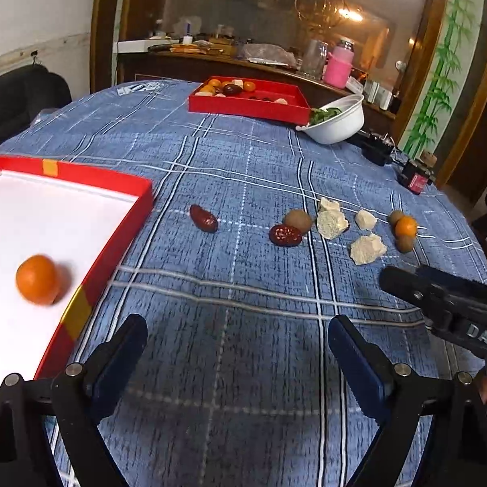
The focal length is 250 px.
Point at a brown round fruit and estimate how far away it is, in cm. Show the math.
Location: (297, 218)
Opposite edges: (287, 213), (311, 227)
Span in pixels = sqrt((311 - 287)^2 + (227 - 213)^2) = 28 px
Physical span ≈ 2.5 cm
Distance = focal length * physical span / span in pixels = 250 * 2.5 / 28 = 22.3 cm
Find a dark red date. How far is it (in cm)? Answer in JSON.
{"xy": [203, 220], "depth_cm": 20.2}
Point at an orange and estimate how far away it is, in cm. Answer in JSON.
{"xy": [36, 276], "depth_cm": 11.5}
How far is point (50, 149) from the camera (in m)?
0.262
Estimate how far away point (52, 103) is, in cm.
79.0
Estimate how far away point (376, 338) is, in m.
0.163
